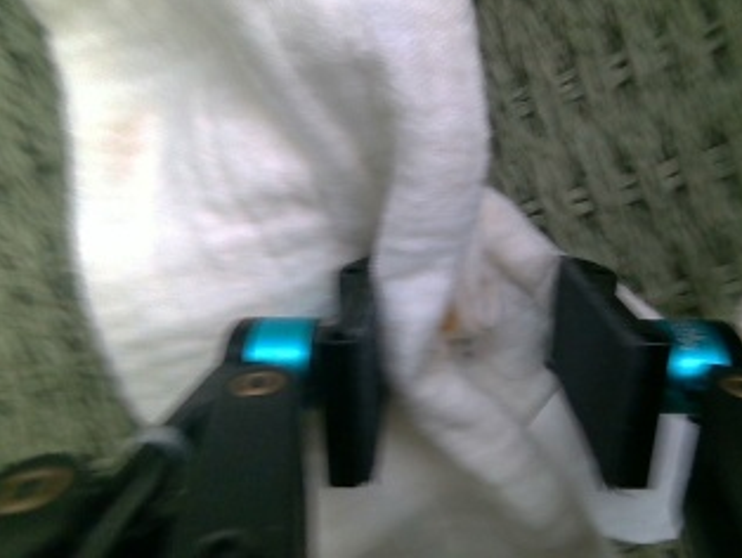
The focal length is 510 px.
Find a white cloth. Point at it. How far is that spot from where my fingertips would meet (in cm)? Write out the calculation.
Where the fingertips would meet: pixel (466, 308), depth ~ 11.4 cm
White cloth: pixel (275, 112), depth ~ 8.8 cm
Ahead = object depth - fingertip depth = 8.8 - 11.4 = -2.6 cm
Right of the fingertips ~ -3.5 cm
Down from the fingertips ~ -3.5 cm
Distance = sqrt(ahead**2 + right**2 + down**2) = sqrt((-2.6)**2 + (-3.5)**2 + (-3.5)**2) = 5.6 cm
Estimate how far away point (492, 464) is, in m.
0.093
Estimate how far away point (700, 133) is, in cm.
10.4
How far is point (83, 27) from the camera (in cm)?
8.7
